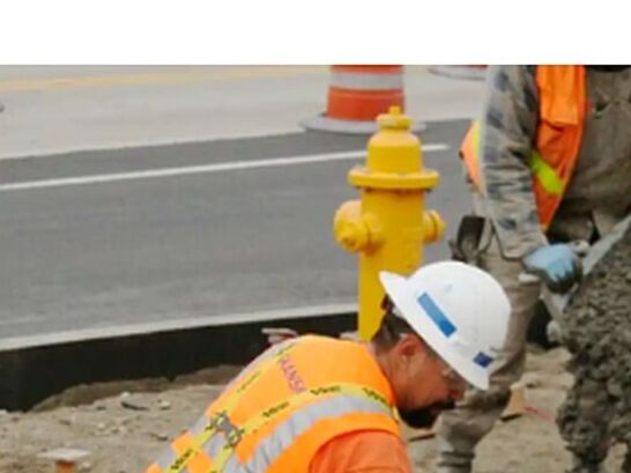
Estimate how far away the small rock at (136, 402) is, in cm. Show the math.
Opposite edges: (119, 397), (148, 407)
Physical size ~ 12.3 cm
Apparent size = sqrt((148 - 119)**2 + (407 - 397)**2) = 31 px
Focal length ~ 3380 px
Depth = focal length * physical size / apparent size = 3380 * 12.3 / 31 = 1341.1 cm
